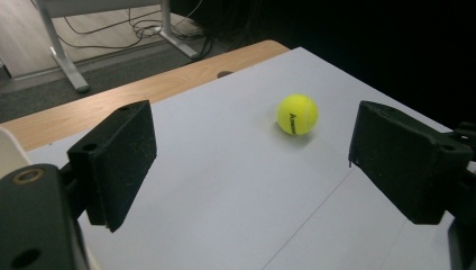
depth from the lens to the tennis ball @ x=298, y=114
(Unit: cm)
Approximately 37.2 cm.
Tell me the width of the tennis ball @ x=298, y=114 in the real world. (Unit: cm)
Approximately 6.1 cm.
